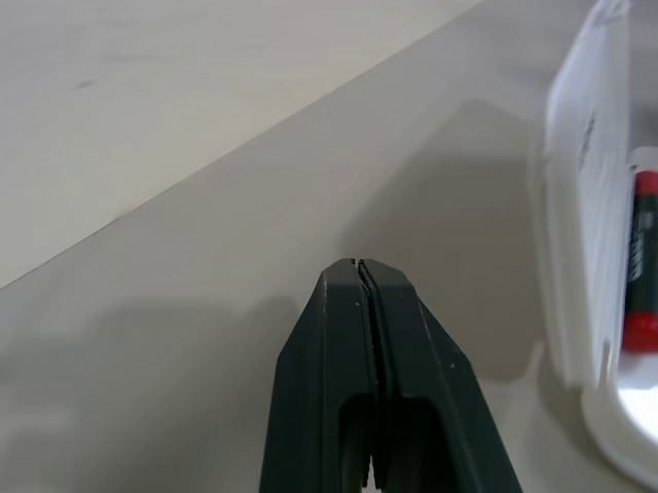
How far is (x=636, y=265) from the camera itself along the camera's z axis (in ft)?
0.47

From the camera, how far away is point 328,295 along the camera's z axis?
7.4 centimetres

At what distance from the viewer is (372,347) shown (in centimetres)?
6.4

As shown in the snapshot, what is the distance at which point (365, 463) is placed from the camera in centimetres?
6.3

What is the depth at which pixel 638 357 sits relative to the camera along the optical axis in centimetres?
13.3

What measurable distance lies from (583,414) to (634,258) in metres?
0.06

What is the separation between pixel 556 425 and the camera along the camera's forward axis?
0.13 metres

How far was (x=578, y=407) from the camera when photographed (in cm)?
13.3

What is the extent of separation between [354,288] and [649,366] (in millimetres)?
119

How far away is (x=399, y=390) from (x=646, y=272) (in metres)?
0.13

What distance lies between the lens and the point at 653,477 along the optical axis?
117 mm

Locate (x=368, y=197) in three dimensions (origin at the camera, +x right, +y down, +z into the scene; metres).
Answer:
(0.020, -0.025, 0.194)

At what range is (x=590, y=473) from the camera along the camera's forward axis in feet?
0.40

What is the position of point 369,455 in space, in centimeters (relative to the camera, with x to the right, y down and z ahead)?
(0.7, 3.2, 6.3)

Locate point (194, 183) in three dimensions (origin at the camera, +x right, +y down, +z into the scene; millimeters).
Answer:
(-66, -33, 200)
